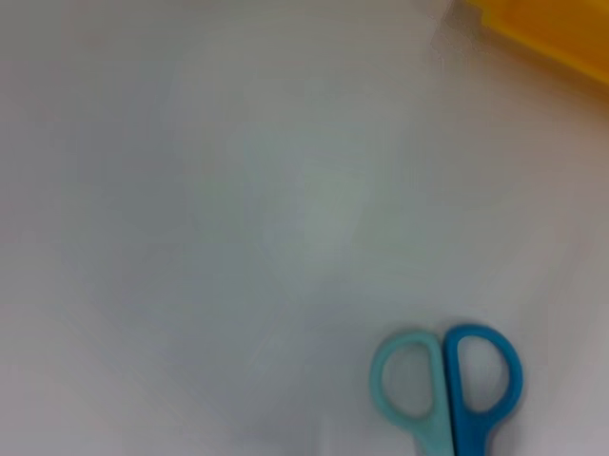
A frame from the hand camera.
The z-distance from the camera to pixel (497,313) is 0.208 m.
From where the picture was taken, pixel (187,66) is about 0.223 m away.
Pixel (230,18) is at a depth of 0.224 m.
A straight line from pixel (189,423) to pixel (334,442) would be 0.052 m long.
The z-distance from the camera to pixel (576,170) is 0.212 m.
The camera sees pixel (94,391) at a depth of 0.211 m.
A string stretched from pixel (576,170) to pixel (497,313) would measure 0.060 m.
